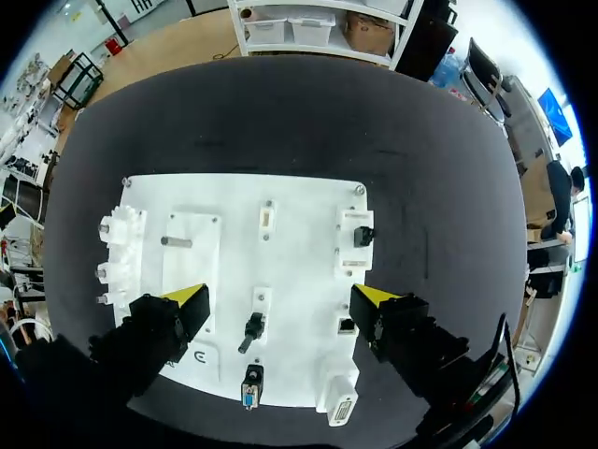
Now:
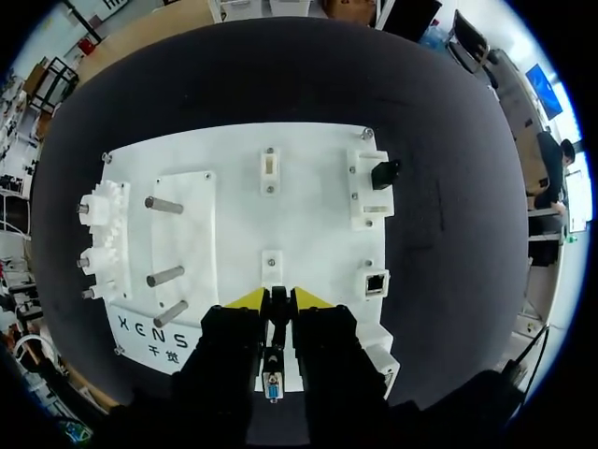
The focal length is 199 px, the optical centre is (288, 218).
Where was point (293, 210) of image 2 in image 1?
[284, 257]
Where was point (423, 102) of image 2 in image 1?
[423, 151]
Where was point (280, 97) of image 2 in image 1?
[284, 148]
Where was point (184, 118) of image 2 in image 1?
[198, 158]
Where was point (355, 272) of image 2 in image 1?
[333, 313]
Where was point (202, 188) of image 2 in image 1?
[209, 229]
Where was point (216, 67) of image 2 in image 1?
[229, 109]
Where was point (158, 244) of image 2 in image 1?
[168, 269]
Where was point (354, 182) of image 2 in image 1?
[338, 238]
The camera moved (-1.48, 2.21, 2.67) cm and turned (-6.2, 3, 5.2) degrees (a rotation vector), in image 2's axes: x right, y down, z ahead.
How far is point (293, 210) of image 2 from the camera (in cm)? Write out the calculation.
Same point in image 1: (284, 257)
Lens distortion: small
Without the rotation = (284, 257) rotated by (6.2, -3, -5.2) degrees = (276, 236)
Disparity in y = 236 - 210 = 26 px
Pixels from centre = 236 - 218 = 18 px
Depth = (focal length · move down - pixels from centre · move ahead) / disparity = (199 · 2.21 - 18 · 2.67) / 26 = (439.79 - 48.06) / 26 = 391.73 / 26 = 15.1 cm
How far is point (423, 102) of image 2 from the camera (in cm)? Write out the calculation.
Same point in image 1: (423, 151)
Lens distortion: too large to triangulate
Depth by eye ≈ 17.4 cm
